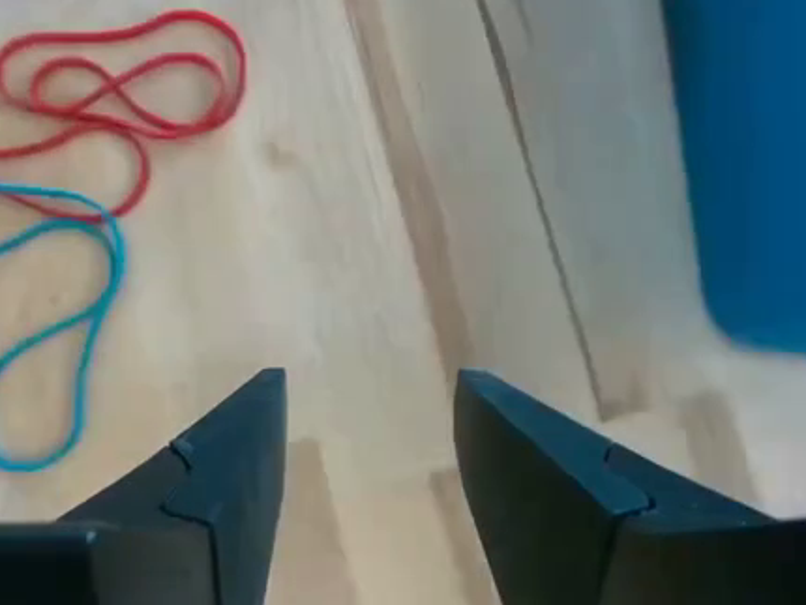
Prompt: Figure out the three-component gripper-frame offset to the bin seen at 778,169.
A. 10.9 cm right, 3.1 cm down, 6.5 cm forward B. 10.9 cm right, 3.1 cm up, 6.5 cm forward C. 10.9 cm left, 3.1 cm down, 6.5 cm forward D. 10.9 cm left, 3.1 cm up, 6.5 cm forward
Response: B

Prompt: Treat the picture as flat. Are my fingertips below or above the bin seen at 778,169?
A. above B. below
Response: B

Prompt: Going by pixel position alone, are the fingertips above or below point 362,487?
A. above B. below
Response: A

